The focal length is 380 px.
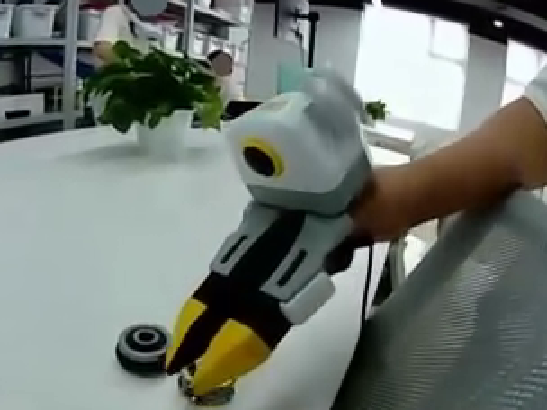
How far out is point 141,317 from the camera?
31.1 centimetres

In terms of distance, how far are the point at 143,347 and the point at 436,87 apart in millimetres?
5983

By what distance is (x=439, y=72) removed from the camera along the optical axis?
5.21 m

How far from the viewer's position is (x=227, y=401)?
23.6 cm

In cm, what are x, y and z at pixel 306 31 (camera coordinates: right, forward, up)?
(26.3, 237.8, 117.1)

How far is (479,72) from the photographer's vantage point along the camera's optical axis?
16.429 ft

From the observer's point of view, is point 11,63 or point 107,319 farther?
point 11,63

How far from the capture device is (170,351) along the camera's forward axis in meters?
0.22

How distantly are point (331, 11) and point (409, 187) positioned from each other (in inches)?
241.93

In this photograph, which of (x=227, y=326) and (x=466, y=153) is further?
(x=466, y=153)

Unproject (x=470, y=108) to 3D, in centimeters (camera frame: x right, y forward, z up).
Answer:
(303.9, 514.4, 154.7)

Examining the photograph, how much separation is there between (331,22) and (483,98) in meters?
2.57

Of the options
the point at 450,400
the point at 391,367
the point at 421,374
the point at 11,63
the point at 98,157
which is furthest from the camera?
the point at 11,63

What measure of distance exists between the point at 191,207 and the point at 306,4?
7.224 ft

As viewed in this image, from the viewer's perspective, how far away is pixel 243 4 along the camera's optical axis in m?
4.52

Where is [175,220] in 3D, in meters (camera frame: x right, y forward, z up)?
(-0.144, 0.548, -0.021)

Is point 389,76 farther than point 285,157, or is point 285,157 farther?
point 389,76

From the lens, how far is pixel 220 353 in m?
0.19

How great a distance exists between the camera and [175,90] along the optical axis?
0.89 meters

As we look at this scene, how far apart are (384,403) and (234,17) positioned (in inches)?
195.36

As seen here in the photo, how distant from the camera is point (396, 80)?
17.826 feet

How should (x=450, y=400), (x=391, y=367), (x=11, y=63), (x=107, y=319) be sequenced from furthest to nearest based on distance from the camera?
(x=11, y=63) > (x=107, y=319) > (x=391, y=367) > (x=450, y=400)

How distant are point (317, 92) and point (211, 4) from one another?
472.1 centimetres
